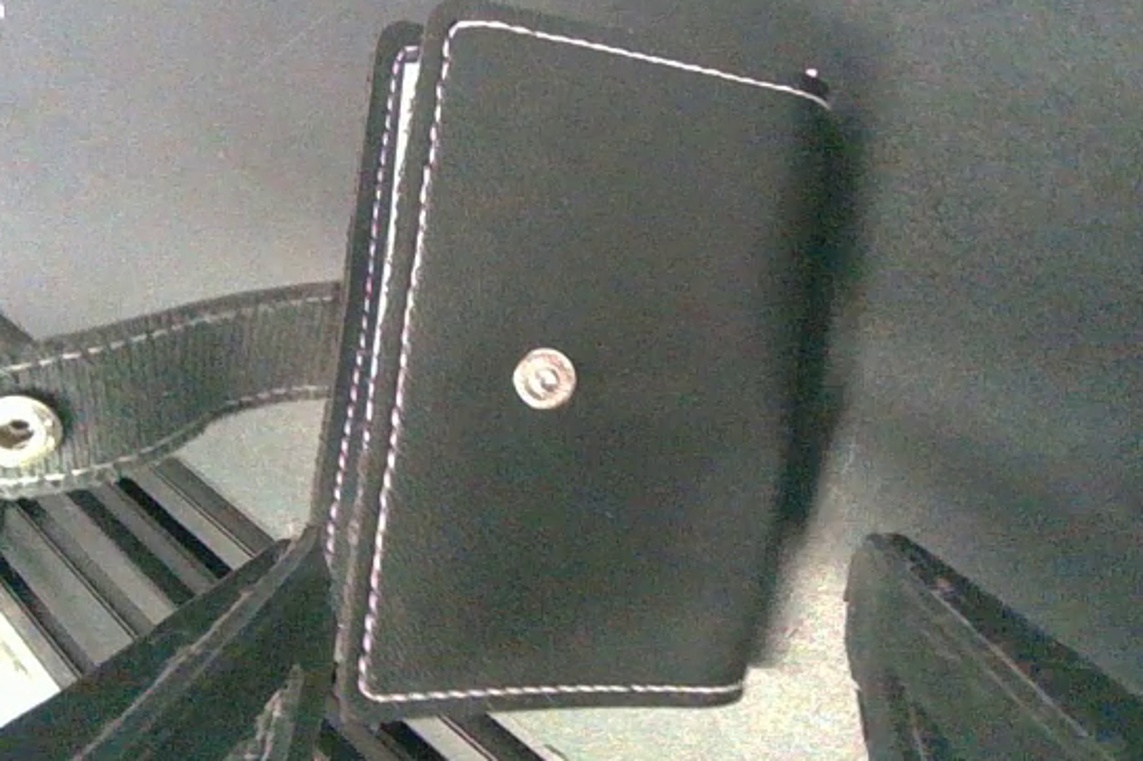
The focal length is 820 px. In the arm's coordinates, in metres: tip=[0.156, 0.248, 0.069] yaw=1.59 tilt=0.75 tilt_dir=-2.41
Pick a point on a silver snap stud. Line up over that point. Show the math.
Silver snap stud: pixel (546, 382)
Where the gripper would land: (722, 523)
Error right in the picture ≈ -0.018 m
Error up in the picture ≈ 0.022 m
Picture right, in the arm's axes = (cos(yaw), sin(yaw)) = (cos(1.59), sin(1.59)) = (-0.019, 1.000)
Picture up, in the arm's axes = (-sin(yaw), cos(yaw)) = (-1.000, -0.019)
Move = error right * picture right + error up * picture up = -0.018 * (-0.019, 1.000) + 0.022 * (-1.000, -0.019) = (-0.022, -0.018) m
Goal = tip + move = (0.156, 0.248) + (-0.022, -0.018) = (0.134, 0.230) m
Length of the move = sqrt((-0.022)^2 + (-0.018)^2) = 0.028 m
Lined up before the move (within 0.02 m)? 0.028 >= 0.02, so no
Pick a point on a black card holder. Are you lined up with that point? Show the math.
Black card holder: pixel (596, 418)
Where the gripper would land: (722, 523)
Error right in the picture ≈ -0.013 m
Error up in the picture ≈ 0.017 m
Picture right, in the arm's axes = (cos(yaw), sin(yaw)) = (cos(1.59), sin(1.59)) = (-0.019, 1.000)
Picture up, in the arm's axes = (-sin(yaw), cos(yaw)) = (-1.000, -0.019)
Move = error right * picture right + error up * picture up = -0.013 * (-0.019, 1.000) + 0.017 * (-1.000, -0.019) = (-0.017, -0.013) m
Goal = tip + move = (0.156, 0.248) + (-0.017, -0.013) = (0.139, 0.235) m
Length of the move = sqrt((-0.017)^2 + (-0.013)^2) = 0.021 m
Lined up (within 0.02 m)? 0.021 >= 0.02, so no
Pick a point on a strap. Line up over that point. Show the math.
Strap: pixel (177, 376)
Where the gripper would land: (722, 523)
Error right in the picture ≈ -0.067 m
Error up in the picture ≈ 0.023 m
Picture right, in the arm's axes = (cos(yaw), sin(yaw)) = (cos(1.59), sin(1.59)) = (-0.019, 1.000)
Picture up, in the arm's axes = (-sin(yaw), cos(yaw)) = (-1.000, -0.019)
Move = error right * picture right + error up * picture up = -0.067 * (-0.019, 1.000) + 0.023 * (-1.000, -0.019) = (-0.022, -0.067) m
Goal = tip + move = (0.156, 0.248) + (-0.022, -0.067) = (0.134, 0.181) m
Length of the move = sqrt((-0.022)^2 + (-0.067)^2) = 0.071 m
Lined up before the move (within 0.02 m)? 0.071 >= 0.02, so no
